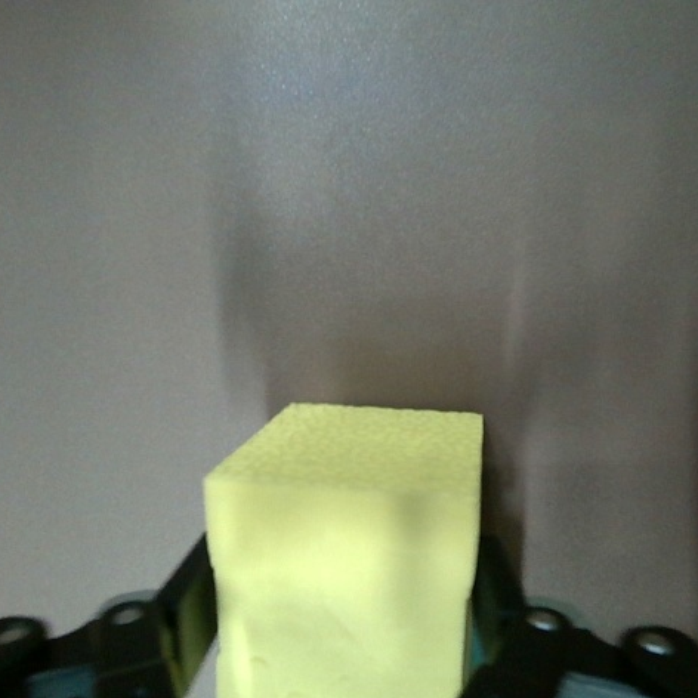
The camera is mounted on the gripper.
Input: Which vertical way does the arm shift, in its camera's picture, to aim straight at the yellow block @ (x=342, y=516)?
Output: up
